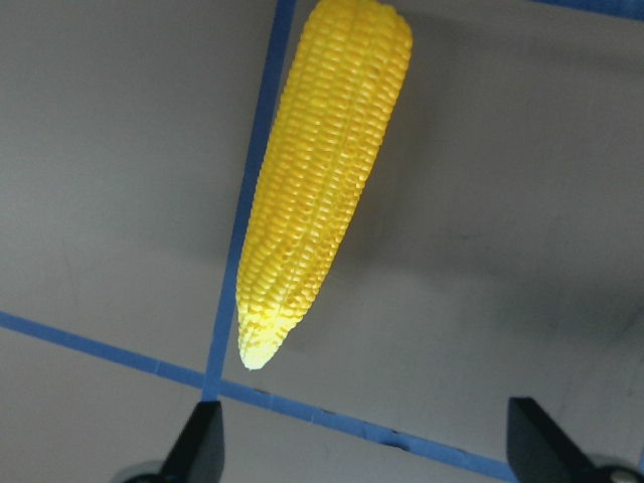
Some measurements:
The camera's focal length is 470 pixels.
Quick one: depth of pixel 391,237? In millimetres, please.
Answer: 249 millimetres.
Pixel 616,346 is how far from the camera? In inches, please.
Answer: 9.4 inches.
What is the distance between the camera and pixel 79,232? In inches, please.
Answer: 11.0 inches.
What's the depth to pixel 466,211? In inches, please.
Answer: 9.5 inches.
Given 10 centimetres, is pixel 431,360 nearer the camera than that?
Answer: No.
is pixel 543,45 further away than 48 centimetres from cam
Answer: No.
